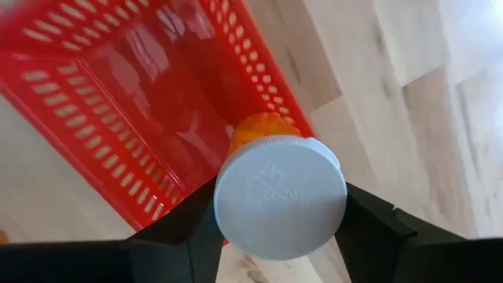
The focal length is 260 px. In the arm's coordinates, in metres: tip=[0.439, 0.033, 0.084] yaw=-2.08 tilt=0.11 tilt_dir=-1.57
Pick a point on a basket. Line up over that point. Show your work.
Basket: pixel (137, 75)
Going straight down, the gripper lands at: (279, 185)
Error right in the picture ≈ -0.081 m
Error up in the picture ≈ 0.042 m
Picture right, in the arm's axes = (cos(yaw), sin(yaw)) = (cos(-2.08), sin(-2.08)) = (-0.487, -0.873)
Picture up, in the arm's axes = (-sin(yaw), cos(yaw)) = (0.873, -0.487)
Move = error right × picture right + error up × picture up = -0.081 × (-0.487, -0.873) + 0.042 × (0.873, -0.487) = (0.076, 0.050) m
New position = tip + move = (0.439, 0.033) + (0.076, 0.050) = (0.515, 0.083) m
Length of the move = √(0.076² + 0.050²) = 0.091 m
Lined up already (within 0.02 m)? 0.091 ≥ 0.02, so no
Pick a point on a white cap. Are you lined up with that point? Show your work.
White cap: pixel (281, 192)
Going straight down, the gripper lands at: (279, 185)
Error right in the picture ≈ -0.004 m
Error up in the picture ≈ 0.011 m (measured in the arm's xy plane; from this camera angle, the point appears below the landing spot)
Picture right, in the arm's axes = (cos(yaw), sin(yaw)) = (cos(-2.08), sin(-2.08)) = (-0.487, -0.873)
Picture up, in the arm's axes = (-sin(yaw), cos(yaw)) = (0.873, -0.487)
Move = error right × picture right + error up × picture up = -0.004 × (-0.487, -0.873) + 0.011 × (0.873, -0.487) = (0.012, -0.002) m
New position = tip + move = (0.439, 0.033) + (0.012, -0.002) = (0.451, 0.031) m
Length of the move = √(0.012² + (-0.002)²) = 0.012 m
Lined up (within 0.02 m)? 0.012 < 0.02, so yes
